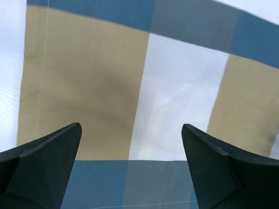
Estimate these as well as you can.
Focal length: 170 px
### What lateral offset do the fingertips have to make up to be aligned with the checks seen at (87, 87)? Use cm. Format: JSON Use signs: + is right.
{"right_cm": -6.3}

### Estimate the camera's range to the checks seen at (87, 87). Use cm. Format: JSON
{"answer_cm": 23.3}

